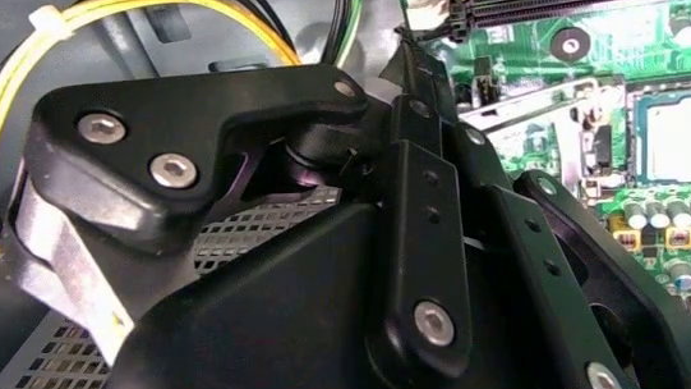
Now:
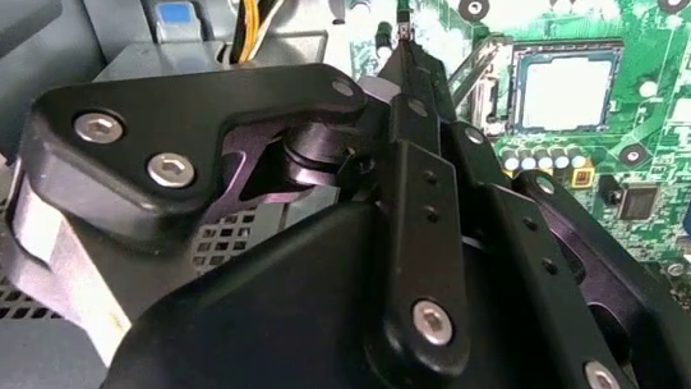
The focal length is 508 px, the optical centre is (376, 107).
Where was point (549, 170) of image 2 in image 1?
[689, 227]
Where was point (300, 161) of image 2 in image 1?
moved
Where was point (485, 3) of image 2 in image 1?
[585, 39]
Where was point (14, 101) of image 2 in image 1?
hidden
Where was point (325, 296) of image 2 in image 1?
on the gripper
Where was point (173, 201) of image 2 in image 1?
on the gripper
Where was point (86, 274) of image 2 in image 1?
on the gripper
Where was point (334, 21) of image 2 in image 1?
hidden
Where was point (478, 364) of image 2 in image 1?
on the gripper
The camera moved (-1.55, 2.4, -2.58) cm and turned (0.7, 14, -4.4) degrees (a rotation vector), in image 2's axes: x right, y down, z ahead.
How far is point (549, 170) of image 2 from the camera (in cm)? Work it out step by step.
Match in image 1: (689, 227)
Lens distortion: small
With the camera's turn undone = (689, 227) rotated by (-0.7, -14, 4.4) degrees = (529, 237)
Shift in y = 237 - 170 = 67 px
Pixels from centre = 237 - 107 = 130 px
Depth = (focal length × move down - pixels from centre × move ahead) / shift = (508 × 2.4 - 130 × (-2.58)) / 67 = (1219.2 - (-335.4)) / 67 = 1554.6 / 67 = 23.2 cm
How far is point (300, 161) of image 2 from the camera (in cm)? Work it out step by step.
Match in image 1: it moved, so can't triangulate
Estimated depth ≈ 11.4 cm
